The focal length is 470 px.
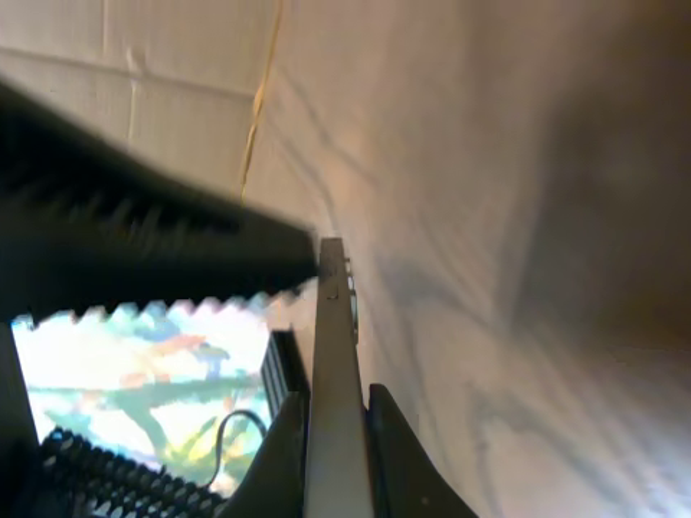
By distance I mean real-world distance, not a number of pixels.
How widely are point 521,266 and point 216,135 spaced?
61.4 centimetres

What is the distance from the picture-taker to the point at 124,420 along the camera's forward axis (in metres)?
1.032

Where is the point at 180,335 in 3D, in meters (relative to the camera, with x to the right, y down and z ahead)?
(-0.337, 0.157, 0.936)

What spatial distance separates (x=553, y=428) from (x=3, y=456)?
17.7cm

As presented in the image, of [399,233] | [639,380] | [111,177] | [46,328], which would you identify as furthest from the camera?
[46,328]

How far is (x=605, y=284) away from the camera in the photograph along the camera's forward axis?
0.537 feet

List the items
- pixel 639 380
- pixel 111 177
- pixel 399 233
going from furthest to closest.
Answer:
pixel 399 233, pixel 639 380, pixel 111 177

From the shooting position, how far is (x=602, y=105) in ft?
0.557

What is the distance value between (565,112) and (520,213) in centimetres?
4.3

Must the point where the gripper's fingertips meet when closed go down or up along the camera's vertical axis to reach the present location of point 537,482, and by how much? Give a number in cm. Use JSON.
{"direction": "down", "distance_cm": 5.2}

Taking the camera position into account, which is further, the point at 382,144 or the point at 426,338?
the point at 382,144

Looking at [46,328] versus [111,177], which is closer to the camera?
[111,177]

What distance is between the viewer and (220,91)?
67.9 centimetres

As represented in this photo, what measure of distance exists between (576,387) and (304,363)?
297 mm

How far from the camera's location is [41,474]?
124mm

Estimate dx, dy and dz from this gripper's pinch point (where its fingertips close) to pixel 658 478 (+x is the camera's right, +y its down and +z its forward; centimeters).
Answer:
(9.8, 3.1, 4.8)

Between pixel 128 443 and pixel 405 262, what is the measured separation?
3.472 ft

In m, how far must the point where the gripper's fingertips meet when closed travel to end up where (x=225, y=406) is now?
1.090

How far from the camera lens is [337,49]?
41.7 centimetres

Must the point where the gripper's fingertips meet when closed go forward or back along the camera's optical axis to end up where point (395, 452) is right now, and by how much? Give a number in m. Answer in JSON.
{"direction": "back", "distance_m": 0.027}

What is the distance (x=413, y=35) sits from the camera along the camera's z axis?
0.968 feet

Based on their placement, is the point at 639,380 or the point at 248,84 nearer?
the point at 639,380

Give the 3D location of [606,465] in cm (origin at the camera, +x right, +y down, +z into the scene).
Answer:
(8.6, 6.8, 15.8)

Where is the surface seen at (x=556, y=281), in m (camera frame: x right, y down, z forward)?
(0.081, 0.009, 0.183)

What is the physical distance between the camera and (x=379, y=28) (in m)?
0.342

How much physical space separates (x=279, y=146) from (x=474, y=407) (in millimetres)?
437

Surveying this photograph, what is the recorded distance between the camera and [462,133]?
0.795ft
